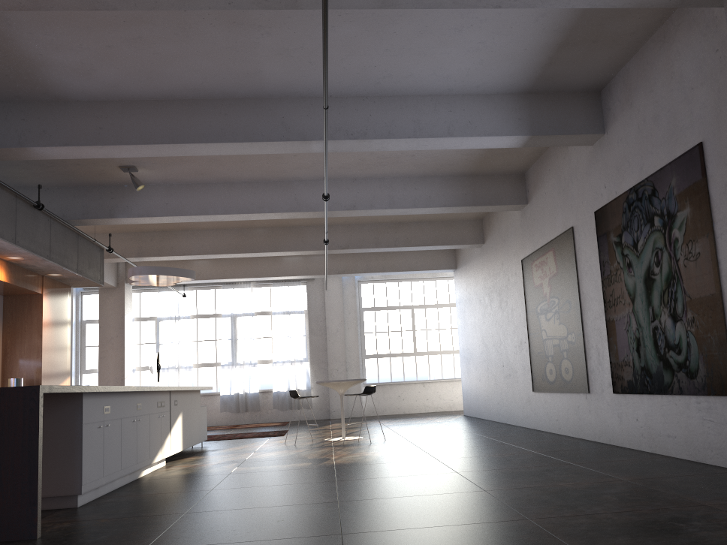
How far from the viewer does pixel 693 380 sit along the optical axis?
227 inches

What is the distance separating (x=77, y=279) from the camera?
10.5 meters

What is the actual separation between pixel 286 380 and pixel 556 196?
10742mm

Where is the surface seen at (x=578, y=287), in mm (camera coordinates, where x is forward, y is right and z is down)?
(8315, 2719, 195)

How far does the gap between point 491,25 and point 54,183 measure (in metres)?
6.81

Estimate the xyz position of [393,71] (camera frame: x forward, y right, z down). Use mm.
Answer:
(6793, 301, -2037)

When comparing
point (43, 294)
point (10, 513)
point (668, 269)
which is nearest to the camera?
point (10, 513)

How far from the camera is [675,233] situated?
5.98 m

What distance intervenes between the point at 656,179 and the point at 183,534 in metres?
5.14

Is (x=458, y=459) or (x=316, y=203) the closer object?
(x=458, y=459)

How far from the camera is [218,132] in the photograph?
7.16 meters

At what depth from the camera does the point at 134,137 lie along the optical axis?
710 cm

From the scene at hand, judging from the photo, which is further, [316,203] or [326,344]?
[326,344]

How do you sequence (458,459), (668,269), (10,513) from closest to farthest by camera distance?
(10,513) → (668,269) → (458,459)

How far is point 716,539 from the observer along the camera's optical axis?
10.3ft

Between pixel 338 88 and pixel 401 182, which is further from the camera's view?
pixel 401 182

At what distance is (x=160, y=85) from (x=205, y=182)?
3.25 metres

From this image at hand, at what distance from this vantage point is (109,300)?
50.1 feet

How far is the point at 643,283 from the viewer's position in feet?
21.7

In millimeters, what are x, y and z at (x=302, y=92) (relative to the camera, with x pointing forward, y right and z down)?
(7180, -653, -1920)

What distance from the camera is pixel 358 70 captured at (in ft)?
22.1

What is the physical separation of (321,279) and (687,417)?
13.3m

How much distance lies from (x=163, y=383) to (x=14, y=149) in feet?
37.7
